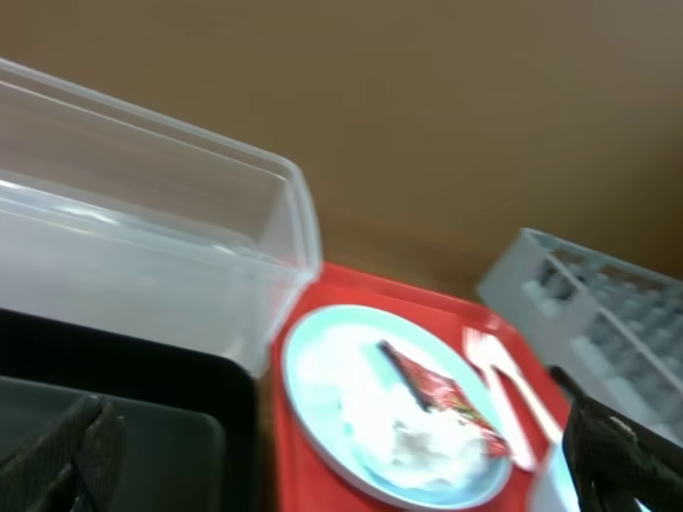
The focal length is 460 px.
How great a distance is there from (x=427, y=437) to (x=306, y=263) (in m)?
0.156

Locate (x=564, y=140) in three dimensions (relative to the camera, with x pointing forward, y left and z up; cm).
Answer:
(66.2, -32.1, 16.7)

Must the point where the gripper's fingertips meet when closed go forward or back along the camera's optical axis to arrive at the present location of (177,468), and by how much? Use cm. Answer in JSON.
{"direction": "forward", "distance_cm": 15.5}

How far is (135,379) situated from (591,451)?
0.251m

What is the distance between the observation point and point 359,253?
0.566 m

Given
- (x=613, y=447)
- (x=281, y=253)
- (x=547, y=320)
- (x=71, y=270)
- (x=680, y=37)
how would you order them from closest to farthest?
(x=613, y=447) → (x=71, y=270) → (x=281, y=253) → (x=547, y=320) → (x=680, y=37)

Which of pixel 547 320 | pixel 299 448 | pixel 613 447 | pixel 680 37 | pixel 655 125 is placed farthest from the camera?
pixel 655 125

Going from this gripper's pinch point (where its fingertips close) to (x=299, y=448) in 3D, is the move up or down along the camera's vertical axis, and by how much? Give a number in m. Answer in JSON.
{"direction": "down", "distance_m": 0.086}

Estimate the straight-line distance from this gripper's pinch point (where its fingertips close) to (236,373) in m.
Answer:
0.193

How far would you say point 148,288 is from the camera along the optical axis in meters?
0.262

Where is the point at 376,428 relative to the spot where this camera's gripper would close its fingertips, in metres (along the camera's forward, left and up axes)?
(0.238, -0.025, -0.091)

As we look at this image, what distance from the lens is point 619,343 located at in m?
0.437

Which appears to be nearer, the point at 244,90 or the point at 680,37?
the point at 244,90

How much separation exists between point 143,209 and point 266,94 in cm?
22.5

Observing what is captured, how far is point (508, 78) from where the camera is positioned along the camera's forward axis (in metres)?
0.598

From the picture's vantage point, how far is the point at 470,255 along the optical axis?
28.47 inches

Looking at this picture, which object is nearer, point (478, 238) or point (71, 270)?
point (71, 270)

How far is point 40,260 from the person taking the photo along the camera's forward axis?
24.6cm

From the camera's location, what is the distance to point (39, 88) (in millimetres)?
352

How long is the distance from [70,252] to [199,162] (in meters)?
0.178

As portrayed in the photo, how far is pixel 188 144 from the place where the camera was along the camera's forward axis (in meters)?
0.391

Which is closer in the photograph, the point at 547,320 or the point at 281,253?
the point at 281,253

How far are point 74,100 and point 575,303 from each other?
0.504 meters

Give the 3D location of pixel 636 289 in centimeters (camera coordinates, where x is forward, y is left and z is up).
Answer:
(66.0, -42.7, -4.9)

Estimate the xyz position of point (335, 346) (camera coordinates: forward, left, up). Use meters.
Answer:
(0.383, 0.005, -0.075)

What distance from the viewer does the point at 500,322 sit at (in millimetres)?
533

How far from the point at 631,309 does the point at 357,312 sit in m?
0.465
